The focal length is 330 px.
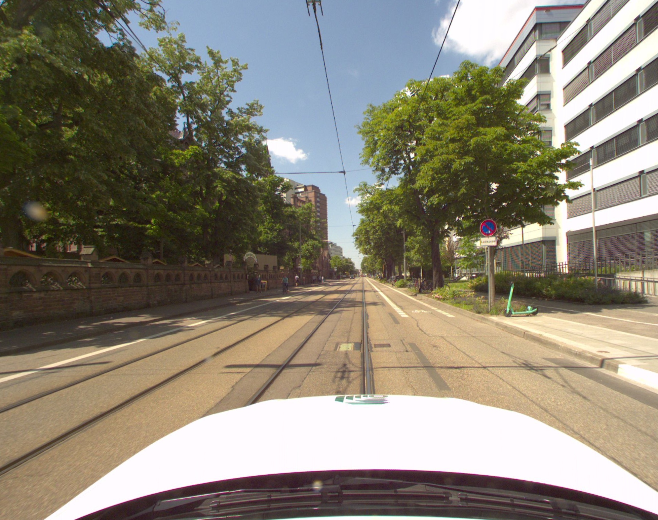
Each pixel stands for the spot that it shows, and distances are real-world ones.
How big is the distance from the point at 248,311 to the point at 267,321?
177 inches

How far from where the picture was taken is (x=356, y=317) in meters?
11.8

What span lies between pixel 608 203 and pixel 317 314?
2208 cm

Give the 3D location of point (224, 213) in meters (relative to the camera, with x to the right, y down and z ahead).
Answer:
(-9.94, -4.43, 32.68)

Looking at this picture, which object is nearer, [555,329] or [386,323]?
[555,329]

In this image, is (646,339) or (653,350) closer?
(653,350)

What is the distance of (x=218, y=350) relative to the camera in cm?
718

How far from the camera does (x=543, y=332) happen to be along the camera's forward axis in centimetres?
747

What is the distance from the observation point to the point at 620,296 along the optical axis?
11883 millimetres

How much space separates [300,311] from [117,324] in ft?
22.1

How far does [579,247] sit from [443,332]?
2268 cm

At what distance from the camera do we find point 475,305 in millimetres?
12495

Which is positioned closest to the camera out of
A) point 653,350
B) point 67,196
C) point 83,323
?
point 653,350

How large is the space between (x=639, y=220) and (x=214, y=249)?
31567 mm

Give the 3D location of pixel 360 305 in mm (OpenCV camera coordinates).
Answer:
(1668, 2327, 16658)

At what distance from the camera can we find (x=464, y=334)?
8.09 m

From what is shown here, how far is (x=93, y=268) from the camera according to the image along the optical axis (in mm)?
14232

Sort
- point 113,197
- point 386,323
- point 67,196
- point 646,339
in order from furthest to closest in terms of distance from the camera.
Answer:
point 113,197, point 67,196, point 386,323, point 646,339

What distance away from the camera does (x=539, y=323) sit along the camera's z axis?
8.86 metres

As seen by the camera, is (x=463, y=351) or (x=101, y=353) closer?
(x=463, y=351)

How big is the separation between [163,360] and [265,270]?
106 ft

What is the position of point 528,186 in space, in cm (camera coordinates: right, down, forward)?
(732, -265, 1144)

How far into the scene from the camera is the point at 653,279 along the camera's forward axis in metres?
13.0
